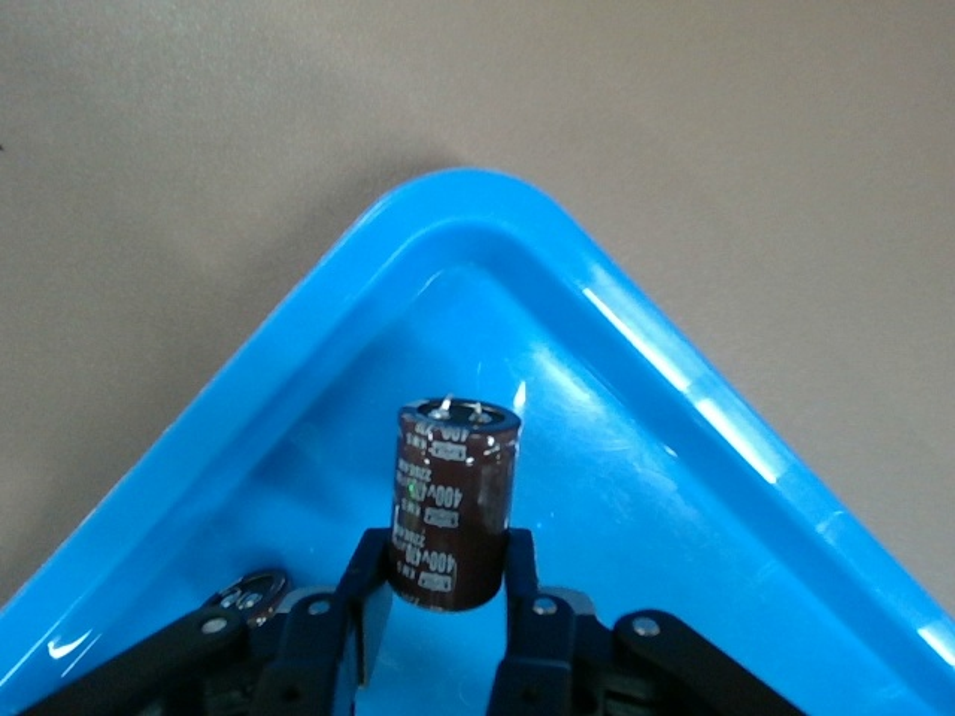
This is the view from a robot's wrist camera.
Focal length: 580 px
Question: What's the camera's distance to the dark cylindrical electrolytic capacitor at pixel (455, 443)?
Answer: The dark cylindrical electrolytic capacitor at pixel (455, 443) appears at a camera distance of 12.8 cm.

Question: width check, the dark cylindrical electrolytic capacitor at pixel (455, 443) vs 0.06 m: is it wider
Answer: No

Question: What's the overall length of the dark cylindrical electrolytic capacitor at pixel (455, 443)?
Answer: The longest measurement of the dark cylindrical electrolytic capacitor at pixel (455, 443) is around 5.0 cm.

